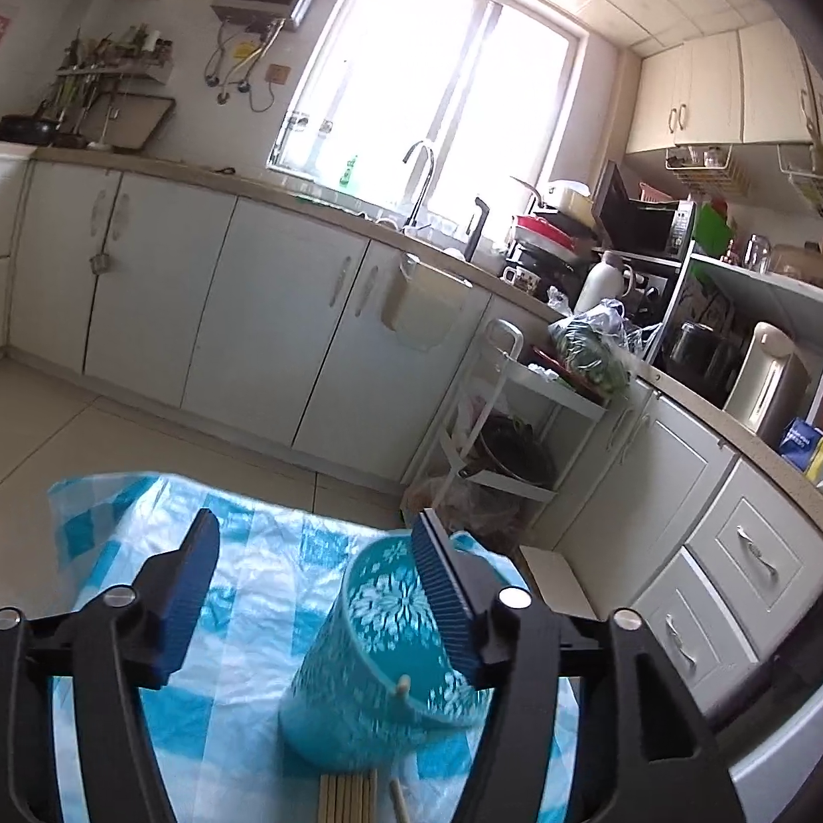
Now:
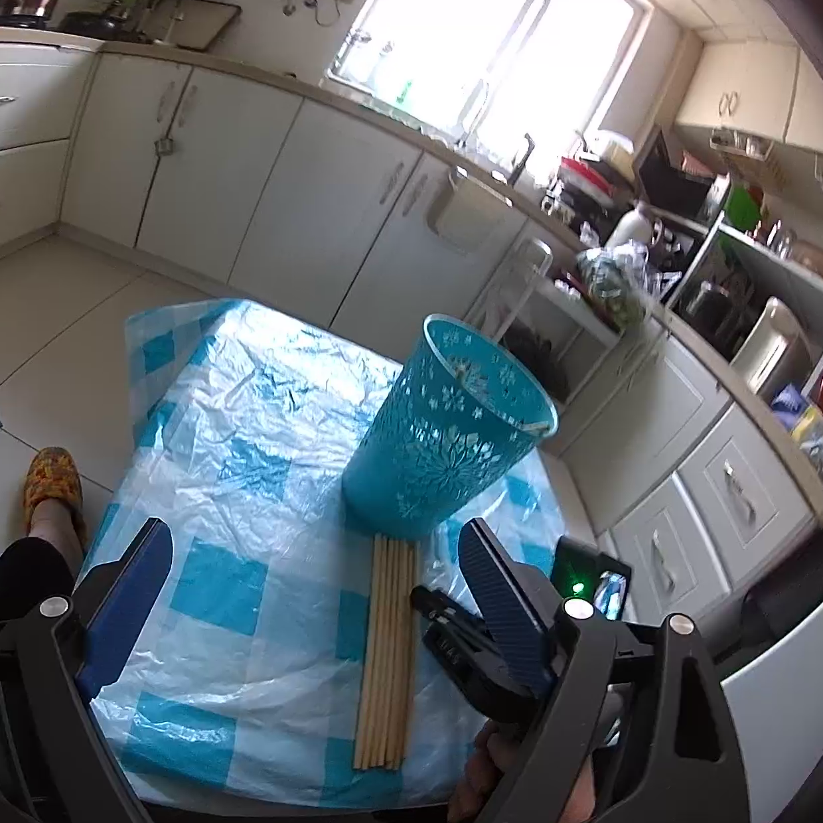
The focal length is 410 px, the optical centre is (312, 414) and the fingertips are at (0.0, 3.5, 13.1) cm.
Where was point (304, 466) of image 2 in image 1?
[229, 706]
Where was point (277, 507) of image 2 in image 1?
[196, 765]
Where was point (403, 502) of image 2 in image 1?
[349, 747]
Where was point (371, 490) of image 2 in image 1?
[310, 734]
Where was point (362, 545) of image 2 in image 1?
[306, 791]
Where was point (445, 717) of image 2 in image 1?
out of view
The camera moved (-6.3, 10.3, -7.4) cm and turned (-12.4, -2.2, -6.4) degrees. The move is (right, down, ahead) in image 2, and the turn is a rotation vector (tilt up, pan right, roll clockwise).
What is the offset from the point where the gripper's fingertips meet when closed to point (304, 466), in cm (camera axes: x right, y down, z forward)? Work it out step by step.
Same point in image 1: (229, 706)
Lens distortion: too large to triangulate
Depth ≈ 35.0 cm
Right of the camera = (x − centre x) × depth ÷ focal length = (304 − 312) × 35.0 ÷ 410 = -0.7 cm
Down from the camera = (y − centre y) × depth ÷ focal length = (466 − 414) × 35.0 ÷ 410 = 4.4 cm
Offset = (right, down, depth) − fingertips = (-0.7, 4.4, 35.0) − (0.0, 3.5, 13.1) = (-0.7, 0.9, 21.9) cm
If I closed now, would that point be between the fingertips? no
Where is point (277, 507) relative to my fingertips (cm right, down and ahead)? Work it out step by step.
Same point in image 1: (196, 765)
Lens distortion: too large to triangulate
Depth ≈ 30.5 cm
Right of the camera ≈ -2.7 cm
Down from the camera ≈ 7.1 cm
Offset = (right, down, depth) − fingertips = (-2.7, 7.1, 30.5) − (0.0, 3.5, 13.1) = (-2.7, 3.6, 17.4) cm
If I closed now, would that point be between the fingertips? no
